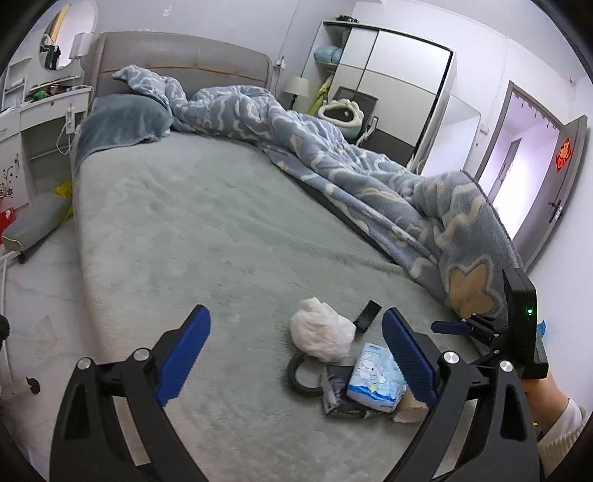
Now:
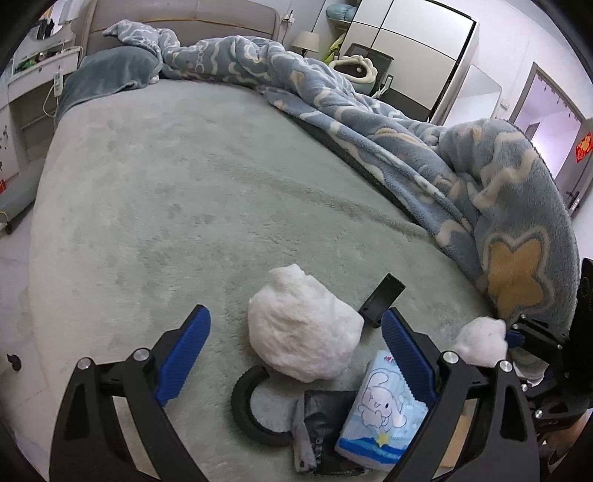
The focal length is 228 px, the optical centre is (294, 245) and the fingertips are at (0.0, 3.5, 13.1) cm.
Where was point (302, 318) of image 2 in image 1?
[323, 323]
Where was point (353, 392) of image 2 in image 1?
[353, 366]
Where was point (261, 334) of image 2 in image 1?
[301, 334]
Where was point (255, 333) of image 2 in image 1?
[296, 334]
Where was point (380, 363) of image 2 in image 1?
[366, 348]
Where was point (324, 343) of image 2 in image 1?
[335, 336]
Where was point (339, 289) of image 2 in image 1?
[340, 311]
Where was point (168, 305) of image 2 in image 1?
[238, 326]
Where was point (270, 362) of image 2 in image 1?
[306, 349]
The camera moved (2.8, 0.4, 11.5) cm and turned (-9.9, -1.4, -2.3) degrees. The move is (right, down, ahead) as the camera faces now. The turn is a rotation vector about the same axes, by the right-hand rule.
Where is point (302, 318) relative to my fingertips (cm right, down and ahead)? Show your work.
Match in image 1: (323, 323)
Lens distortion: too large to triangulate
Estimated depth: about 11.5 cm
Right of the camera = (x - centre x) * depth / focal length = (302 - 294) * 11.5 / 228 = 0.4 cm
Down from the camera = (y - centre y) * depth / focal length = (318 - 245) * 11.5 / 228 = 3.7 cm
Offset = (right, down, depth) - fingertips = (0.4, 3.7, 11.5) - (0.0, 3.5, 13.1) = (0.4, 0.2, -1.6) cm
Would closing now pinch that exact spot? yes
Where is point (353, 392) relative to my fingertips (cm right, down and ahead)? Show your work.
Match in image 1: (353, 366)
Lens distortion: large, but it has little effect on this depth
Without the rotation = (353, 366) rotated by (9.9, 1.4, 2.3) degrees = (351, 322)
Shift in y = 322 - 392 = -70 px
Pixels from centre = 322 - 245 = 77 px
Depth = (focal length * move down - pixels from centre * move ahead) / shift = (228 * 0.4 - 77 * 11.5) / (-70) = (91.2 - 885.5) / (-70) = -794.3 / (-70) = 11.3 cm
Right of the camera: about 3.6 cm
Down from the camera: about 8.8 cm
Offset = (right, down, depth) - fingertips = (3.6, 8.8, 11.3) - (0.0, 3.5, 13.1) = (3.6, 5.3, -1.8) cm
Would closing now pinch that exact spot? no
